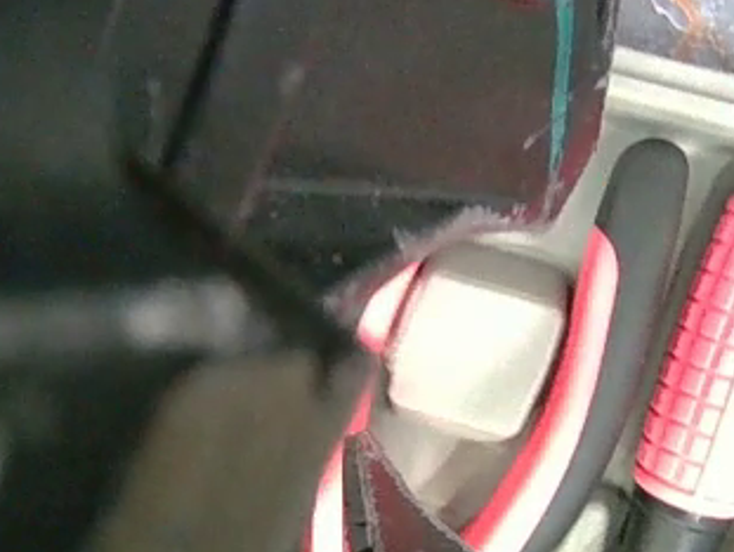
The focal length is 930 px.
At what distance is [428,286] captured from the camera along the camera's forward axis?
0.161 meters

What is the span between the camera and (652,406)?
6.26 inches

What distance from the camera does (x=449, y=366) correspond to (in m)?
0.163

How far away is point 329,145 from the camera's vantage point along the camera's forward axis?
70 millimetres

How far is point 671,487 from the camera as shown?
0.510ft

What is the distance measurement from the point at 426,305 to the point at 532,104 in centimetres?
7.5

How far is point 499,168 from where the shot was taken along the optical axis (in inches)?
3.64

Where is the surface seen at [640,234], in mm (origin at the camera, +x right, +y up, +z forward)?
(45, 7, 155)

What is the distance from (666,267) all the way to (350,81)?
0.105 m

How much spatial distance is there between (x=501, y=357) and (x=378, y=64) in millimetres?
99

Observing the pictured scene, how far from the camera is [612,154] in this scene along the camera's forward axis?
16.4 centimetres

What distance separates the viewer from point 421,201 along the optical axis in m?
0.084

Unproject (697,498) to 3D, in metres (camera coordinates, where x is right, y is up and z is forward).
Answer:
(0.055, -0.037, 0.154)

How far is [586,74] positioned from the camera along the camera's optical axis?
3.77 inches

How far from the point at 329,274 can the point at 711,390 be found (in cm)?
10.6

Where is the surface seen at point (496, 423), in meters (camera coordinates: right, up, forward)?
(0.023, -0.026, 0.162)
